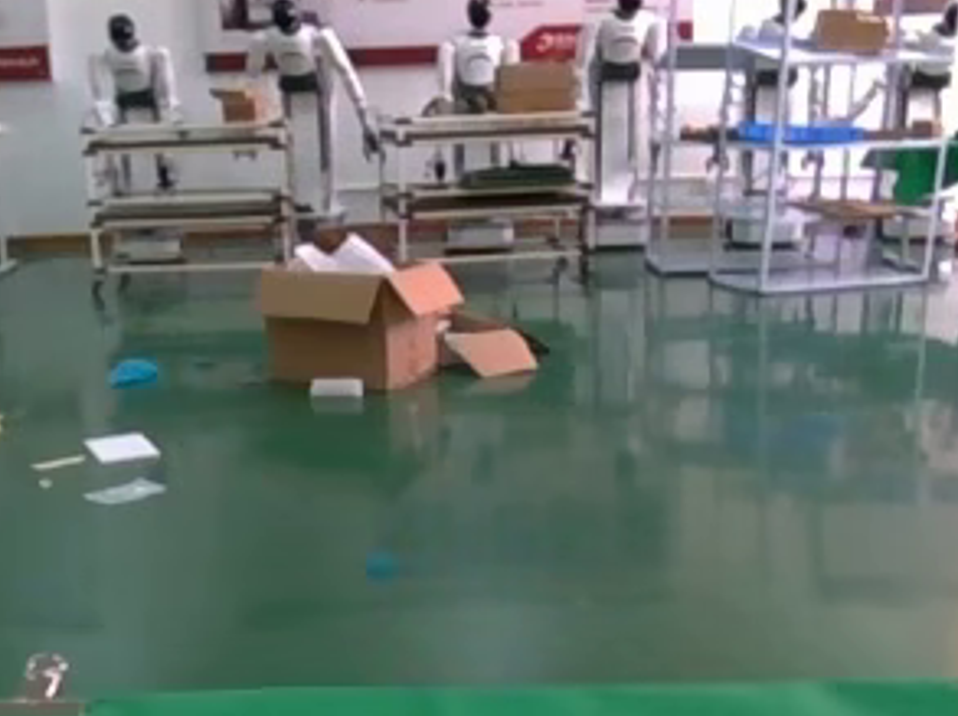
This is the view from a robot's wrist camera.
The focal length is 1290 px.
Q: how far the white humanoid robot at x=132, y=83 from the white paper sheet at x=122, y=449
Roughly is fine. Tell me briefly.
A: Just about 359 cm.
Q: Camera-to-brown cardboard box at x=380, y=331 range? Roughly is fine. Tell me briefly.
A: Depth: 427 cm.
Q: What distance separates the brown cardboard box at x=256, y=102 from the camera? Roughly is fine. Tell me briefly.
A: 668 cm from the camera.
